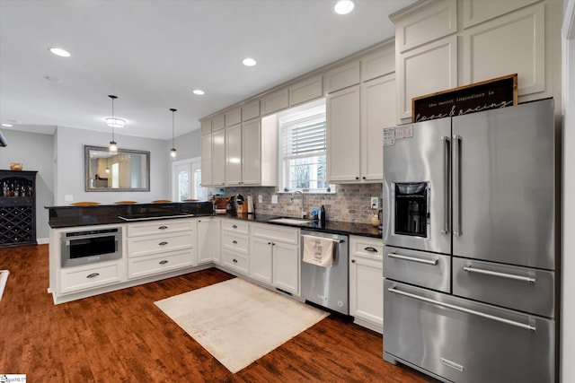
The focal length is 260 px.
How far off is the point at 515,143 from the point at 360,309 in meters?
1.77

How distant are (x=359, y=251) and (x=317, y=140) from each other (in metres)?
1.76

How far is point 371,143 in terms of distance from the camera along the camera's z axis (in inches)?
104

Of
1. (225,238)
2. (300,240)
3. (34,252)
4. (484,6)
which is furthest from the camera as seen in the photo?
(34,252)

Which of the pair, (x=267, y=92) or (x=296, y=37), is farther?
(x=267, y=92)

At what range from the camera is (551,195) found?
1.38 meters

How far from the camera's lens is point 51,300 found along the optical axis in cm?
310

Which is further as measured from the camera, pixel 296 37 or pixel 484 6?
pixel 296 37

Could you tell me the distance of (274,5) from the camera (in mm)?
2084

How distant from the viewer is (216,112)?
15.9 ft

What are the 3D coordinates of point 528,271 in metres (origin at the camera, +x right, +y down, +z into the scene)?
(1.32, 0.44, 1.45)

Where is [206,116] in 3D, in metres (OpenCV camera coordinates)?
(-1.57, -1.46, 5.11)

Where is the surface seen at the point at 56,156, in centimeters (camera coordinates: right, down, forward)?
(-533, -81, 608)

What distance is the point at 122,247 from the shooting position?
3.46m

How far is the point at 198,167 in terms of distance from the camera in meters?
6.43

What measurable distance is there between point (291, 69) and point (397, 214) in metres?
2.18

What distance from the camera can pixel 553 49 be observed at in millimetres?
1554

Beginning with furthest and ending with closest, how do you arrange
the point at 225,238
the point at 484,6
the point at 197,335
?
the point at 225,238, the point at 197,335, the point at 484,6

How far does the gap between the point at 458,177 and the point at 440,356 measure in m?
1.18

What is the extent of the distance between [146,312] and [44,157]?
6.31 m

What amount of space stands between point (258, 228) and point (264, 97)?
1900mm

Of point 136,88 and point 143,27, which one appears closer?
point 143,27

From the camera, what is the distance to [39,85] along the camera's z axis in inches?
143
